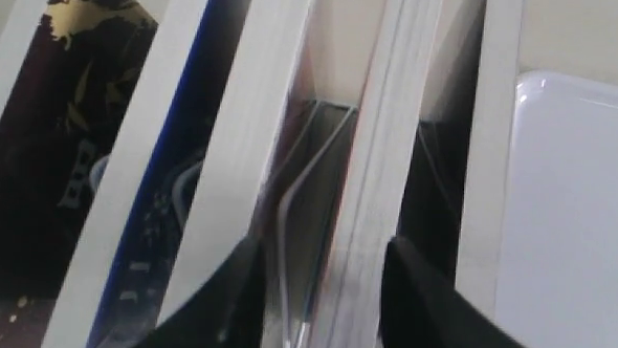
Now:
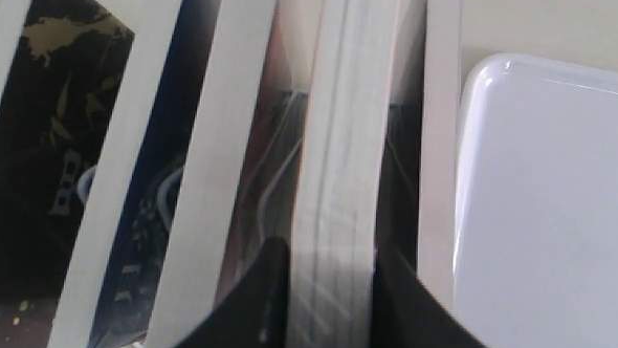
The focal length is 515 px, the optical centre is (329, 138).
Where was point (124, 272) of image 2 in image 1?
[131, 268]
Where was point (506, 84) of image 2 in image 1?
[538, 107]
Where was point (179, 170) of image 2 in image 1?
[198, 164]
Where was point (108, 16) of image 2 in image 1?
[135, 5]
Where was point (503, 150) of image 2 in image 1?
[533, 176]
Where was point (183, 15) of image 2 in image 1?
[214, 1]
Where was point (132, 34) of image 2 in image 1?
[156, 25]
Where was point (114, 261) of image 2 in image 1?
[122, 255]
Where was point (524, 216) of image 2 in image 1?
[553, 247]
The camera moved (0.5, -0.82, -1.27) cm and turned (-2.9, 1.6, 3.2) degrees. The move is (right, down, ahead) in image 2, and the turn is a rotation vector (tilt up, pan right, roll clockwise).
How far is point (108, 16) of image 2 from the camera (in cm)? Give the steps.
In image 1: (135, 5)
Lens distortion: small
Without the rotation = (135, 5) rotated by (2.9, -1.6, -3.2) degrees = (107, -13)
Parallax in y = -13 - 16 = -29 px
Pixels from centre = -13 - 138 = -151 px
Depth = (focal length * move down - pixels from centre * move ahead) / parallax = (515 * (-0.82) - (-151) * (-1.27)) / (-29) = (-422.3 - 191.77) / (-29) = -614.07 / (-29) = 21.2 cm
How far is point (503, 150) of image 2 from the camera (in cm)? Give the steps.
In image 1: (533, 176)
Lens distortion: small
Without the rotation = (533, 176) rotated by (2.9, -1.6, -3.2) degrees = (517, 139)
Parallax in x = 517 - 503 = 14 px
Pixels from centre = 517 - 329 = 188 px
Depth = (focal length * move right - pixels from centre * move ahead) / parallax = (515 * 0.5 - 188 * (-1.27)) / 14 = (257.5 - (-238.76)) / 14 = 496.26 / 14 = 35.4 cm
